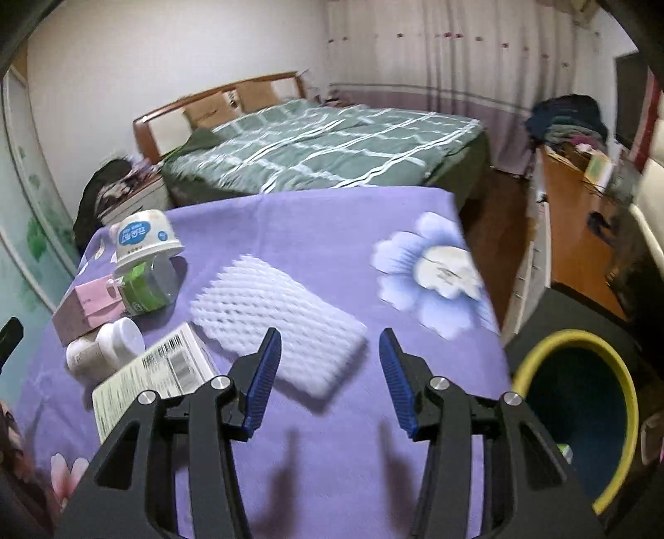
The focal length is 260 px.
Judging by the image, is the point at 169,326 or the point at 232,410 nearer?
the point at 232,410

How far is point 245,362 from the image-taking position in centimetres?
8.9

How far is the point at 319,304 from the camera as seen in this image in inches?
7.31

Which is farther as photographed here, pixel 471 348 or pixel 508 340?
pixel 508 340

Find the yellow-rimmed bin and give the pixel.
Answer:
(581,411)

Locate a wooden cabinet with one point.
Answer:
(581, 220)

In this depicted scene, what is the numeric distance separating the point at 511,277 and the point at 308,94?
9.663 ft

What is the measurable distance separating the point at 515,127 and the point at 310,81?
239.9 centimetres

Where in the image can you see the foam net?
[282, 319]

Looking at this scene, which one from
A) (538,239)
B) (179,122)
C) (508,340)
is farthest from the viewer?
(179,122)

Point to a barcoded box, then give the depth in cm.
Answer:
(154,382), 13.1 cm

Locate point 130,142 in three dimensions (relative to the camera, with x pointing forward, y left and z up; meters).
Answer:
(1.463, 1.691, 1.099)

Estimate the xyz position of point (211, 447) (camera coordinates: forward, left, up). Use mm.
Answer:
(47, 29, -44)

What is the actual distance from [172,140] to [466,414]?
247.2 centimetres

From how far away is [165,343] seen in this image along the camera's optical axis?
0.508 feet

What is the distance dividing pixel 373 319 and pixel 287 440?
10.7cm

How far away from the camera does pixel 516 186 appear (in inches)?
75.47

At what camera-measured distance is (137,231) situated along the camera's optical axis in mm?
206

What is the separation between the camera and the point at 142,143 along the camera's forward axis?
1.507 m

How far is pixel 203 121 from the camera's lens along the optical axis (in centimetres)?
171.0

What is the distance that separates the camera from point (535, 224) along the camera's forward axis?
0.865 m
